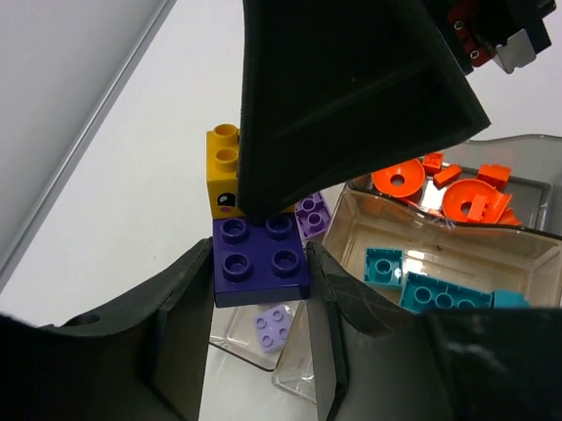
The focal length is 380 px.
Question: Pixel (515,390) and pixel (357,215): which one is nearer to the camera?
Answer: Pixel (515,390).

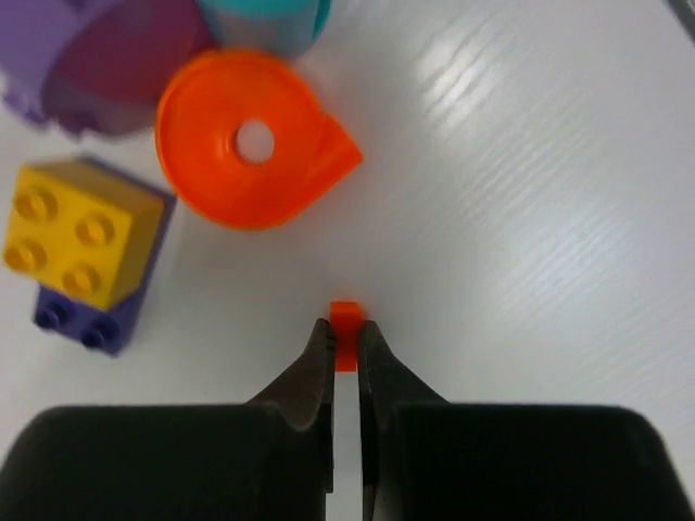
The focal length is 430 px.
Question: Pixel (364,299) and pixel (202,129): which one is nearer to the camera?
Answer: Pixel (202,129).

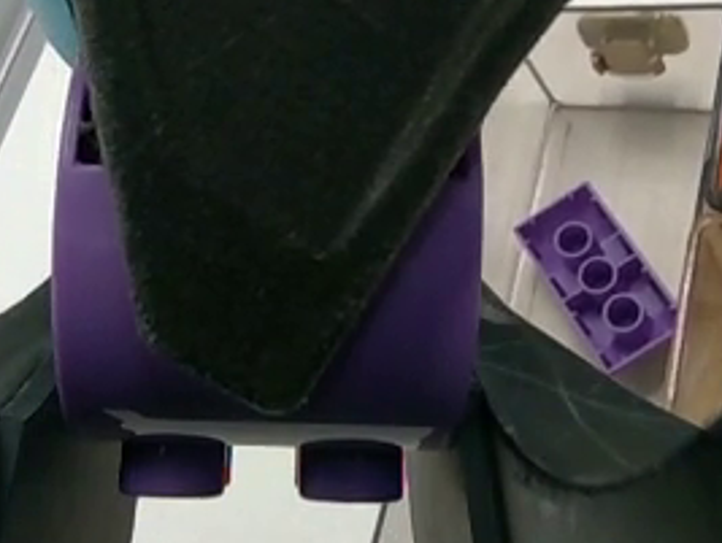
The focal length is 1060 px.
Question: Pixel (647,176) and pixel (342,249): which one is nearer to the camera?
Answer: Pixel (342,249).

